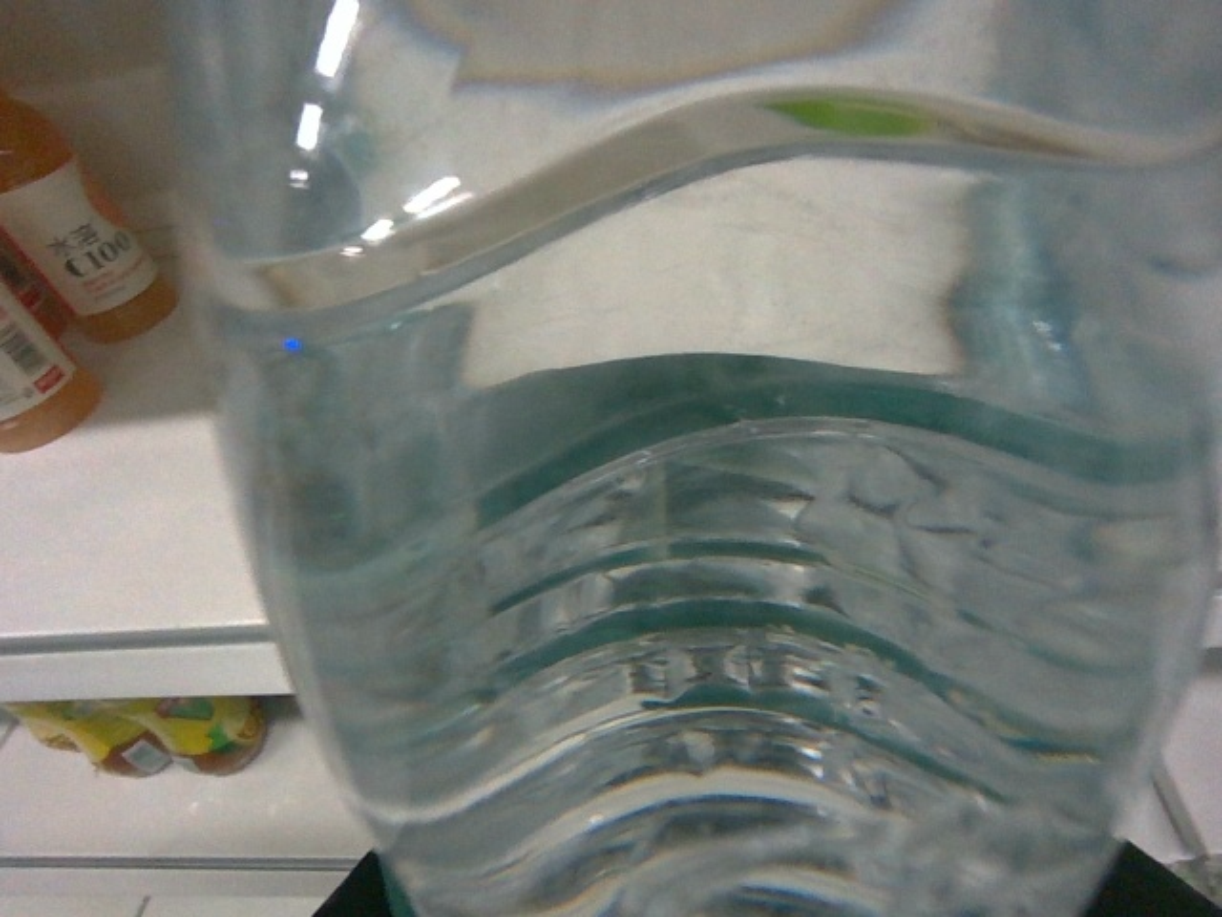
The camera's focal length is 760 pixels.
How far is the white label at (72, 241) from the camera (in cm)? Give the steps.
True size ~ 5.0 cm
Endpoints: (38, 269), (106, 216)
Apparent size = sqrt((106 - 38)**2 + (269 - 216)**2) = 86 px
Distance = focal length * true size / apparent size = 760 * 5.0 / 86 = 44.2 cm
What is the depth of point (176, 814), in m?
0.577
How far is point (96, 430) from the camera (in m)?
0.440
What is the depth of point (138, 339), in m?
0.503
